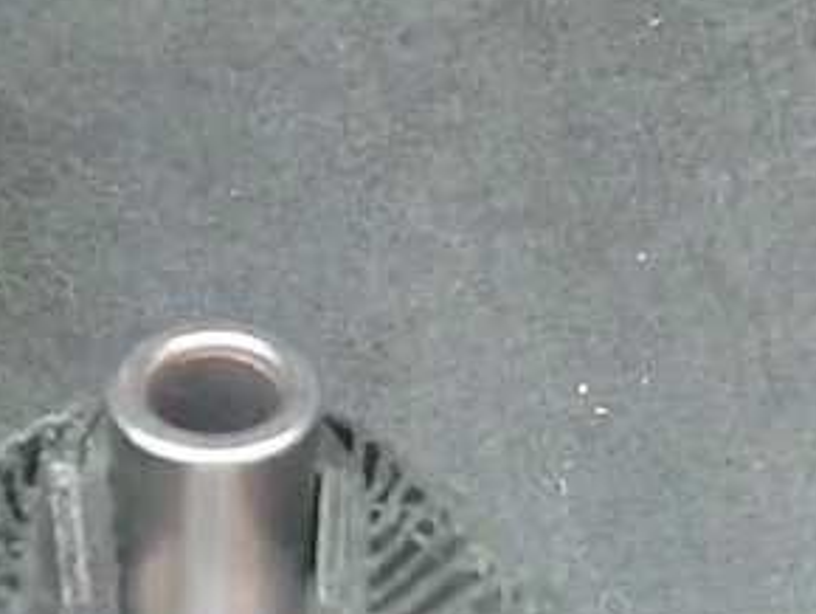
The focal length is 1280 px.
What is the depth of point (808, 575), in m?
0.180
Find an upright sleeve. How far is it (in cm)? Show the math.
Location: (206, 547)
Edges: (113, 528), (316, 528)
Apparent size = 316 − 113 = 203 px
Real size ≈ 1.9 cm
Depth = focal length × real size / apparent size = 1280 × 1.9 / 203 = 12.0 cm
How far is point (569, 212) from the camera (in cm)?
17.3
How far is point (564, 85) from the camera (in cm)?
17.1
